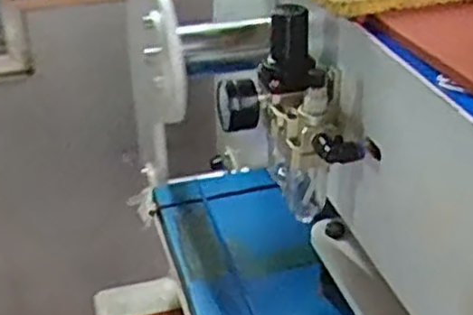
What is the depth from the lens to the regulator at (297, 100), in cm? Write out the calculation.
Edge pixels: (269, 23), (381, 157)
True size parallel to the image plane ~ 12.9 cm
Size in pixels = sqrt((381 - 269)**2 + (157 - 23)**2) = 175 px
Focal length ~ 710 px
Distance = focal length * true size / size in pixels = 710 * 12.9 / 175 = 52.3 cm
